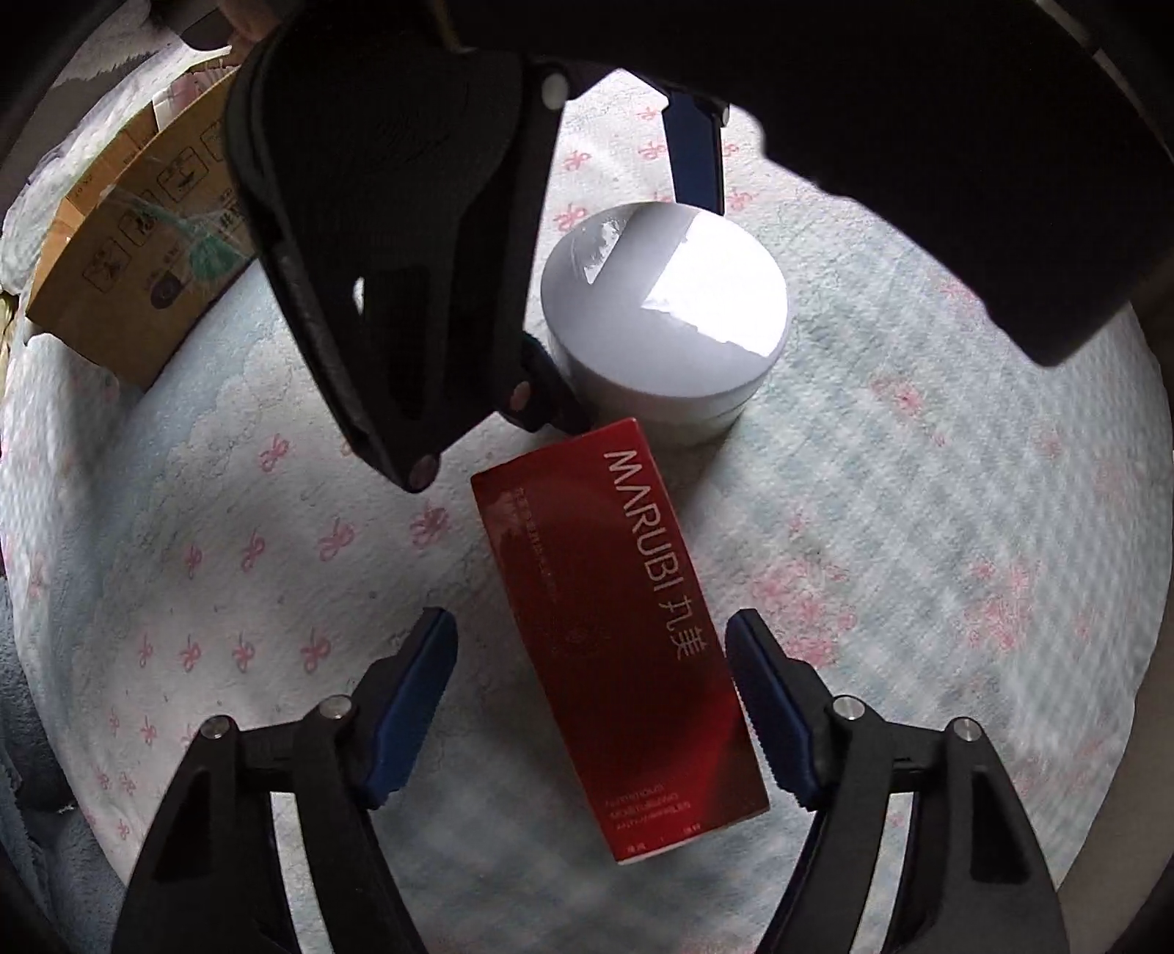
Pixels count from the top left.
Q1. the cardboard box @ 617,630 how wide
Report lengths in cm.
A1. Looks like 4.2 centimetres.

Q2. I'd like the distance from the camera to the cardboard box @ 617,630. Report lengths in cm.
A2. It's about 10.0 centimetres away.

